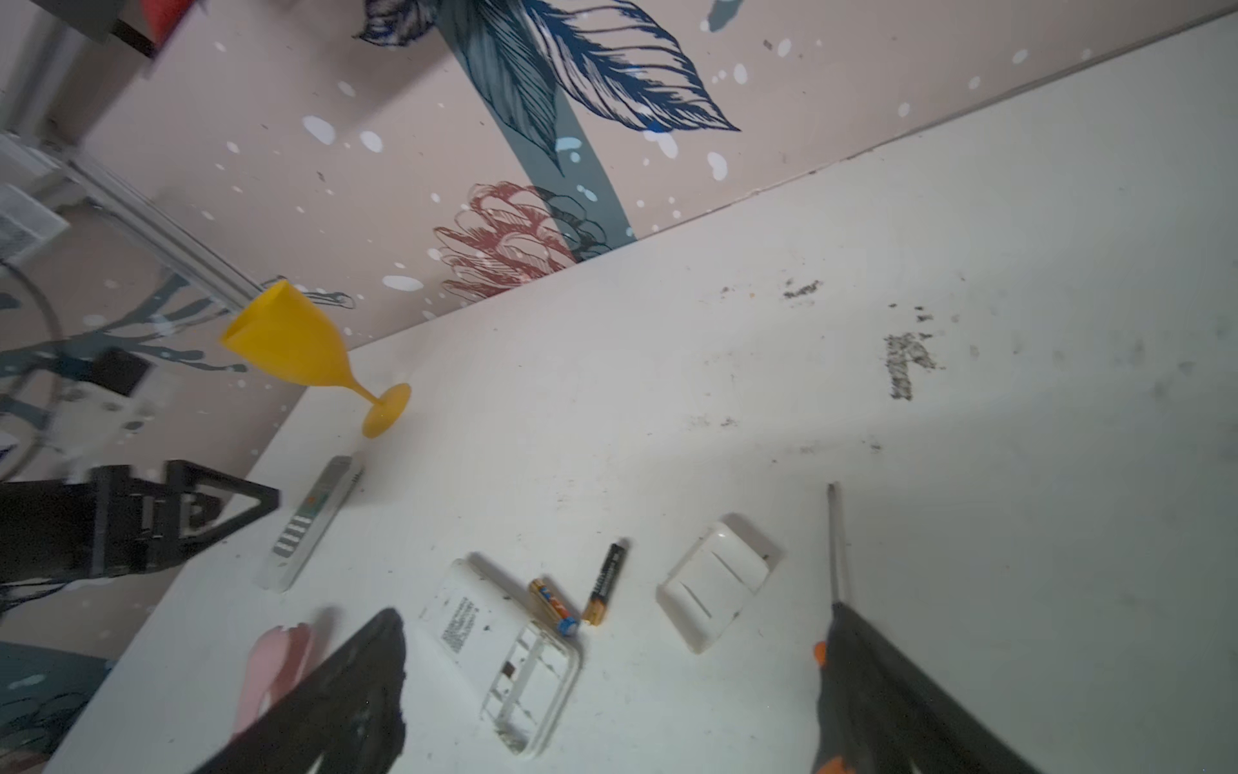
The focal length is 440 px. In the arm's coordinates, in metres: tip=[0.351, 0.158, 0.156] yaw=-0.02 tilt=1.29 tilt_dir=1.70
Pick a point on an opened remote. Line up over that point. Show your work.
Opened remote: pixel (469, 623)
Where the gripper would land: (766, 734)
Offset right in the picture ~ -0.167 m
Offset up in the picture ~ 0.062 m
Picture right, in the arm's axes = (cos(yaw), sin(yaw)) = (cos(-0.02), sin(-0.02)) = (1.000, -0.020)
Picture up, in the arm's axes = (-sin(yaw), cos(yaw)) = (0.020, 1.000)
Move = offset right * picture right + offset up * picture up = -0.167 * (1.000, -0.020) + 0.062 * (0.020, 1.000) = (-0.166, 0.065) m
New position = tip + move = (0.351, 0.158) + (-0.166, 0.065) = (0.185, 0.223) m
Distance to move = sqrt((-0.166)**2 + 0.065**2) = 0.178 m
Lined up before the move (within 0.02 m)? 0.178 >= 0.02, so no
